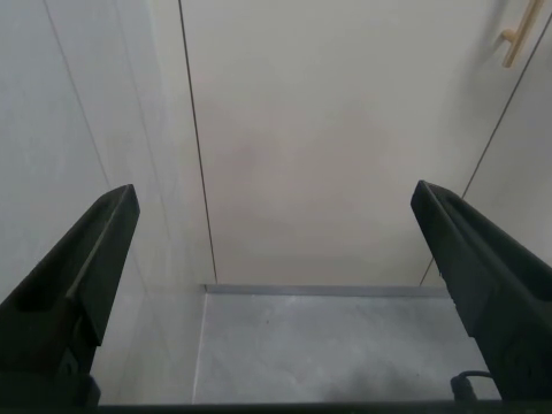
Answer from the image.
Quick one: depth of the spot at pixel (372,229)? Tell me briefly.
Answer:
Looks like 62.7 centimetres.
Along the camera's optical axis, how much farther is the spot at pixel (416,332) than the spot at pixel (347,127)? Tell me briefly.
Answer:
30.8 centimetres, approximately.
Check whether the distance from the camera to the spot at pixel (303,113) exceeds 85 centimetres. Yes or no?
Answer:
no
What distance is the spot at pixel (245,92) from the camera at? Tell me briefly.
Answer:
It's roughly 44.2 centimetres from the lens.
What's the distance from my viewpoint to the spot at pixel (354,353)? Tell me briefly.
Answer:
Its depth is about 75.8 centimetres.
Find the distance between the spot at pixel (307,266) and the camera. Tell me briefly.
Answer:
Around 69.2 centimetres.
